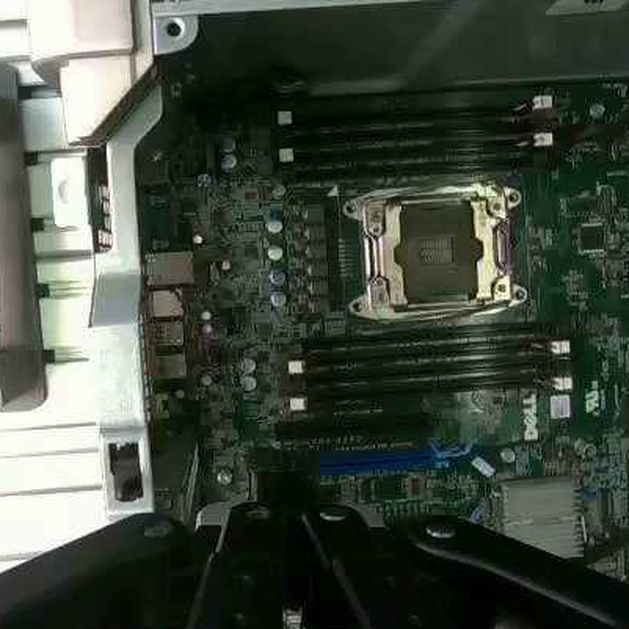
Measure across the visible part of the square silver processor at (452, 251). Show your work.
Real span ≈ 8.5 cm
Opposite edges: (365, 256), (511, 248)
Span in the image = √((511 − 365)² + (256 − 248)²) = 146 px
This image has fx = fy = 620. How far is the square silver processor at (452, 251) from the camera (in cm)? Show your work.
Distance from the camera = focal length × real span ÷ span in the image = 620 × 8.5 ÷ 146 = 36.1 cm
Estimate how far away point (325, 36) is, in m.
0.258
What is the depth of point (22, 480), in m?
0.374
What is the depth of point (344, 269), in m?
0.357
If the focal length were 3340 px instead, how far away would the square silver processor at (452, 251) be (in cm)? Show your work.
Distance from the camera = focal length × real span ÷ span in the image = 3340 × 8.5 ÷ 146 = 194.5 cm
